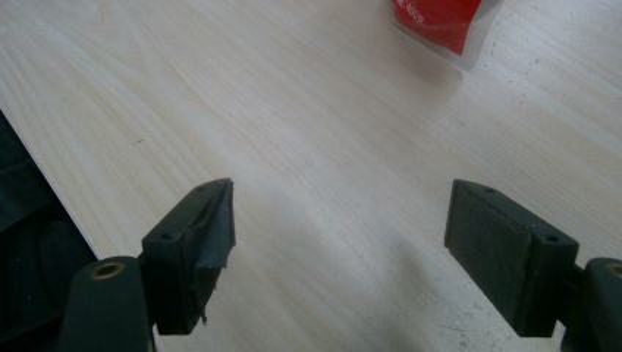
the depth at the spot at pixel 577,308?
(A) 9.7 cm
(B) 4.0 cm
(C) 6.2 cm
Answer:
(C) 6.2 cm
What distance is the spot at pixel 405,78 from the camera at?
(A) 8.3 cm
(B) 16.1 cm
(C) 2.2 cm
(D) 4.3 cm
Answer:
(B) 16.1 cm
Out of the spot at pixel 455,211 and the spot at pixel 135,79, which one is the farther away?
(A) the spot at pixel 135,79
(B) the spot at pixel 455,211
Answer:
(A) the spot at pixel 135,79
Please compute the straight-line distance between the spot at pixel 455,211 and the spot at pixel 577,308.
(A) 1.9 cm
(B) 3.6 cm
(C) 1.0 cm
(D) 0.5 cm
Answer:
(B) 3.6 cm
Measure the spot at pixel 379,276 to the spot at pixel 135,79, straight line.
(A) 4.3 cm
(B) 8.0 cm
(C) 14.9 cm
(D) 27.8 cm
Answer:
(C) 14.9 cm
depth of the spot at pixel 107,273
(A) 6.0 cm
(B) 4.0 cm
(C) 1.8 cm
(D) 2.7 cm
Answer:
(A) 6.0 cm
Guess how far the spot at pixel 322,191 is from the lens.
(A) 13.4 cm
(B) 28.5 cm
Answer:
(A) 13.4 cm
